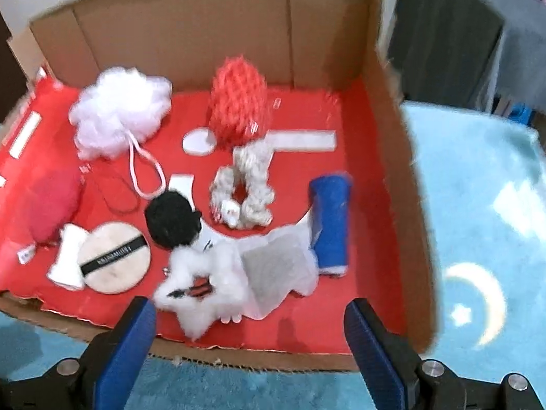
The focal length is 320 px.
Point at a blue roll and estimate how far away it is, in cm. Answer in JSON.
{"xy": [331, 220], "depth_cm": 21.1}
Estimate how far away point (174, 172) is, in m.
0.267
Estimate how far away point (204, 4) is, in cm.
23.8
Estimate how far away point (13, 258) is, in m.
0.235
